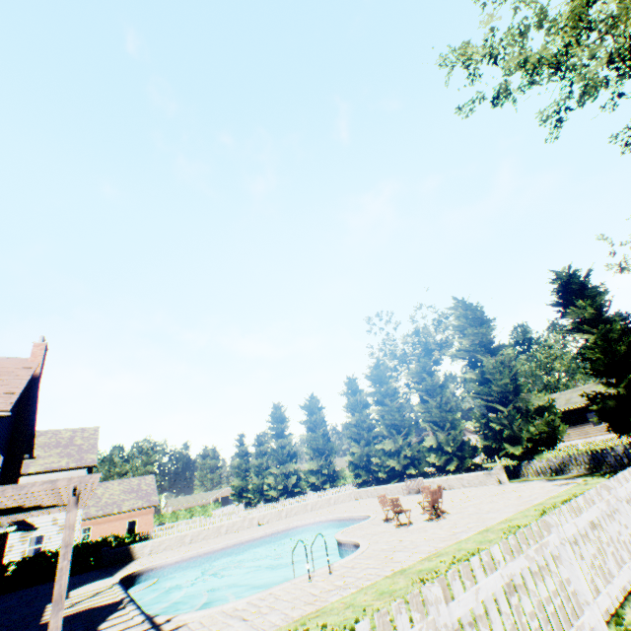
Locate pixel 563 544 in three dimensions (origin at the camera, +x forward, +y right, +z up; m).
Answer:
(4.17, 3.28, -3.03)

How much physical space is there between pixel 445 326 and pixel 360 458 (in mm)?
22328

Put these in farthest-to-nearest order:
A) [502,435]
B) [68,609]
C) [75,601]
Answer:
1. [502,435]
2. [75,601]
3. [68,609]

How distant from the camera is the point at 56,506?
30.3 feet

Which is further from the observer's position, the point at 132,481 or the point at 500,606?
the point at 132,481

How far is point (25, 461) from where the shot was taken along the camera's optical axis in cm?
2614

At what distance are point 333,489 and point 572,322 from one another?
28924 millimetres

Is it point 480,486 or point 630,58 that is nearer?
point 630,58

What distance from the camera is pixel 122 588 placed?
12219 millimetres

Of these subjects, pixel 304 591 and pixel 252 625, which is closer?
pixel 252 625

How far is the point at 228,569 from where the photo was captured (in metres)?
18.2

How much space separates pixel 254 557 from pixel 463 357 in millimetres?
20130

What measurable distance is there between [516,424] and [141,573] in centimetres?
2380

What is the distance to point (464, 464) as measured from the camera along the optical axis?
2411cm

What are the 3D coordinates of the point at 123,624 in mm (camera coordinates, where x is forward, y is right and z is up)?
(8117, -4934, -7952)

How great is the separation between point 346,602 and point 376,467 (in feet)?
80.5

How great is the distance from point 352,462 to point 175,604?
873 inches

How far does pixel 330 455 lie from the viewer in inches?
1465

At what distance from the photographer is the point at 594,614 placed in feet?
12.7

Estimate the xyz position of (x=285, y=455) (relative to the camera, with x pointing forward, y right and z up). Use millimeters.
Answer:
(44375, -4229, -19761)

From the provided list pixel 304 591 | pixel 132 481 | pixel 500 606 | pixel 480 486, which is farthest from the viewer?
pixel 132 481

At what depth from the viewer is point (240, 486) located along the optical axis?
53.4m

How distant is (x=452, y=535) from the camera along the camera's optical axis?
397 inches
